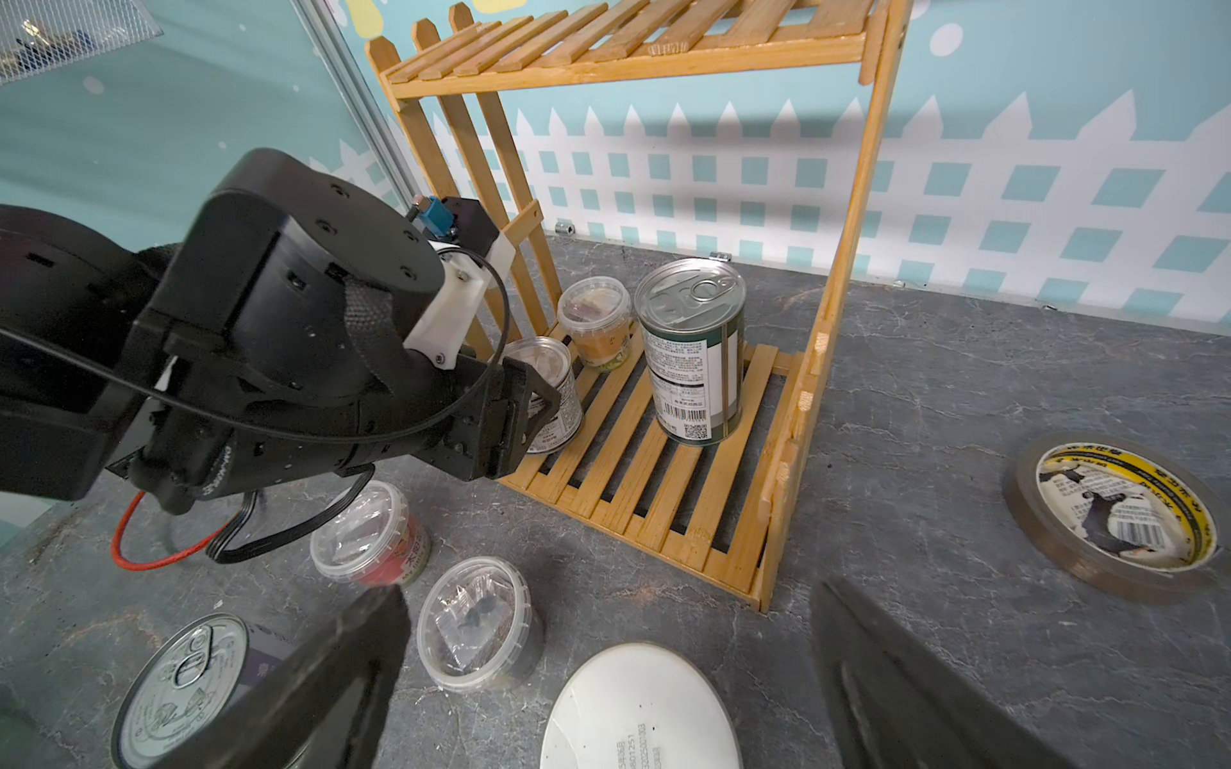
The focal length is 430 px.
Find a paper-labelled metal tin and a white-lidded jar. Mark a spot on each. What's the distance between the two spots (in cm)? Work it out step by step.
Paper-labelled metal tin: pixel (690, 297), depth: about 30.3 cm
White-lidded jar: pixel (481, 626), depth: about 26.5 cm
Gap in the image plane: about 23.8 cm
Depth gap = 30.3 - 26.5 = 3.8 cm
Straight-line distance = sqrt(gap in the image plane^2 + depth gap^2) = sqrt(23.8^2 + 3.8^2) = 24.1 cm
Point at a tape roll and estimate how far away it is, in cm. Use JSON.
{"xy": [1117, 514], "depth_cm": 27.2}
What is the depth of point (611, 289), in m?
0.415
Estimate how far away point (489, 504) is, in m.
0.391
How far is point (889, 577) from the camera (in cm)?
29.1
